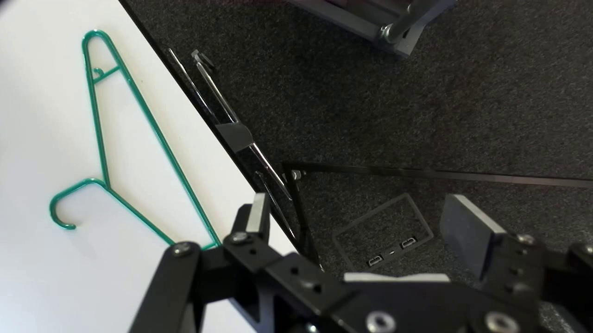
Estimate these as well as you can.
Relative to the camera, is pixel (305, 76) farther off than pixel (122, 152)? (Y/N)
Y
How far away does pixel (160, 285) sit from the point where this was shot?
Approximately 92 mm
From where this photo was taken, how far away is pixel (433, 229)?
Approximately 1224 mm
